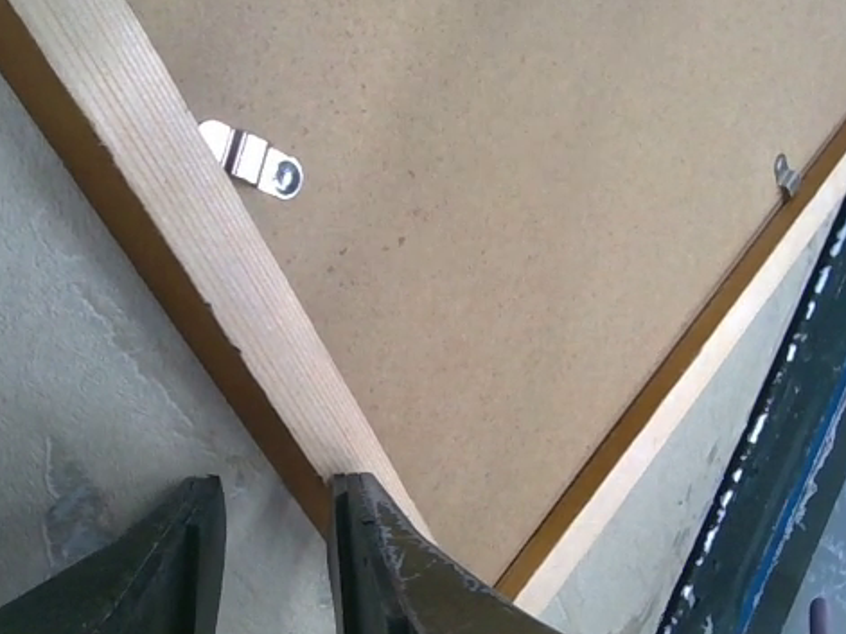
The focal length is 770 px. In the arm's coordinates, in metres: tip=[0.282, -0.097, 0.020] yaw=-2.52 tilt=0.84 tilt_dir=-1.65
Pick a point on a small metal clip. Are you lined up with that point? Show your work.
Small metal clip: at (248, 157)
Spot straight below the gripper: (244, 472)
Gap right in the picture ≈ -0.005 m
Gap up in the picture ≈ 0.062 m
Picture right, in the arm's axes = (cos(yaw), sin(yaw)) = (cos(-2.52), sin(-2.52)) = (-0.813, -0.582)
Picture up, in the arm's axes = (-sin(yaw), cos(yaw)) = (0.582, -0.813)
Move = gap right × picture right + gap up × picture up = -0.005 × (-0.813, -0.582) + 0.062 × (0.582, -0.813) = (0.040, -0.047) m
New position = tip + move = (0.282, -0.097) + (0.040, -0.047) = (0.322, -0.144) m
Length of the move = √(0.040² + (-0.047)²) = 0.062 m
Lined up (within 0.02 m)? 0.062 ≥ 0.02, so no
